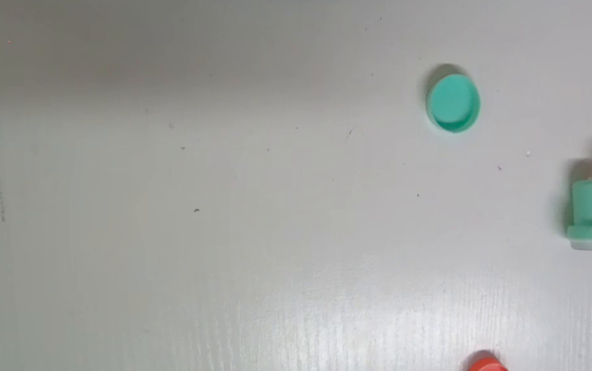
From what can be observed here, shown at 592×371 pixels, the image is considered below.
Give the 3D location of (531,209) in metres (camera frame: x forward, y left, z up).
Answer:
(0.213, -0.129, -0.013)

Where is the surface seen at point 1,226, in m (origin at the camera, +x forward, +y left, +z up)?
(0.210, 0.110, -0.015)

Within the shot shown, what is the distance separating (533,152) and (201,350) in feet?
0.619

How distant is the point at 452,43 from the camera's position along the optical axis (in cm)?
20.0

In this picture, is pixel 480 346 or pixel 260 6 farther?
pixel 480 346

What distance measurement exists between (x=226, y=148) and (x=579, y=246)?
0.185 metres

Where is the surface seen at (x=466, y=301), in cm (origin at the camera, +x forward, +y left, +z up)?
(22.0, -9.3, -6.0)

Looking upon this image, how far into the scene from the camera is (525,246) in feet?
0.708

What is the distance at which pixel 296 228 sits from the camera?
0.212 m

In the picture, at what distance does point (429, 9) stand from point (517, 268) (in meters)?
0.137

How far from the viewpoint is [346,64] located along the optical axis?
202 mm

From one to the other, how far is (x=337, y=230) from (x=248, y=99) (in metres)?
0.070

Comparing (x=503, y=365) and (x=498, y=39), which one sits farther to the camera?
(x=503, y=365)

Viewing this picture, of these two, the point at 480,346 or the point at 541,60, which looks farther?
the point at 480,346

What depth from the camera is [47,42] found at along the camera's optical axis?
20.0cm

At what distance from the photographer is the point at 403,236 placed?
8.41 inches

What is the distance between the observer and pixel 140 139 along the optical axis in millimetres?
206

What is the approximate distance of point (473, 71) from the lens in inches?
7.96

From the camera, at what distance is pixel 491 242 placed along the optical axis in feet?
0.706

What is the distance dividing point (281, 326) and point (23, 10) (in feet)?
0.519

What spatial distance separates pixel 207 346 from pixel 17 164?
10.3 centimetres
